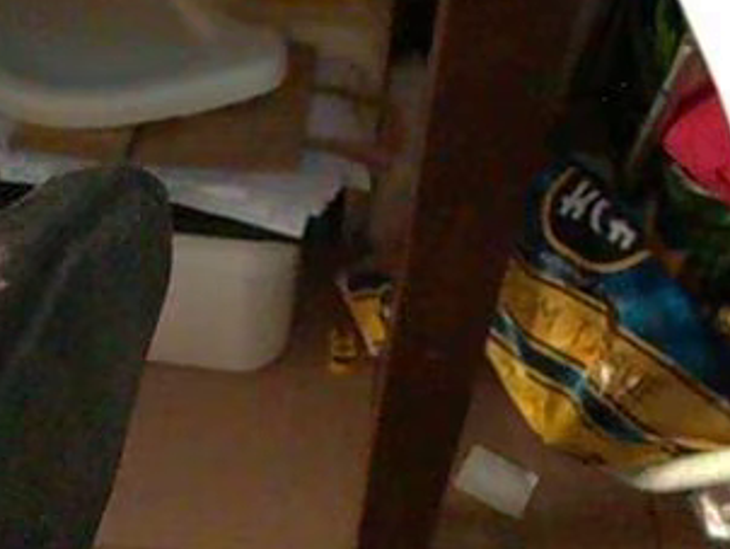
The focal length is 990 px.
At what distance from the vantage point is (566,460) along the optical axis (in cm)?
92.2

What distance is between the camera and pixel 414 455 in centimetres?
72.8

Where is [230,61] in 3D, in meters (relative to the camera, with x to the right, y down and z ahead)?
(-0.111, -0.177, 0.810)

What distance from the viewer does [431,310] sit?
59.0 centimetres

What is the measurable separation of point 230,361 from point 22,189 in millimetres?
250

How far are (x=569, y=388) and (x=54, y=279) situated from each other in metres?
0.770

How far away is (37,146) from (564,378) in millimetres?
458

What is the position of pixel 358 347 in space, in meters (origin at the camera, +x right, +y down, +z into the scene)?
(-0.005, 0.068, 0.961)

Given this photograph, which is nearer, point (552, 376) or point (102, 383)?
point (102, 383)

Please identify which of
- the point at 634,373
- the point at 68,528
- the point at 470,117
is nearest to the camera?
the point at 68,528

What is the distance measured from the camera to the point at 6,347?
0.068 metres

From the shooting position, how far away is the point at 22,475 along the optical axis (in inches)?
2.73

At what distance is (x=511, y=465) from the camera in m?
0.911

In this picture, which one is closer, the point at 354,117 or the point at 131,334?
the point at 131,334

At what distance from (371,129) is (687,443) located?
1.204 ft

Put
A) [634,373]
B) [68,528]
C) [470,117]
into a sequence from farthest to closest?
1. [634,373]
2. [470,117]
3. [68,528]

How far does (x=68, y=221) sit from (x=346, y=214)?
0.761 m

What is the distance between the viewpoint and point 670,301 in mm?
816

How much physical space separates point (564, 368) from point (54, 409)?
2.523 feet

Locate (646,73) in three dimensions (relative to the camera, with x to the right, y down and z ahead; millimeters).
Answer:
(273, -194, 928)

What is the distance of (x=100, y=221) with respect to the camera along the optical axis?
0.084 meters

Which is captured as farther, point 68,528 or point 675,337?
point 675,337

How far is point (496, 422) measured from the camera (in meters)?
0.934
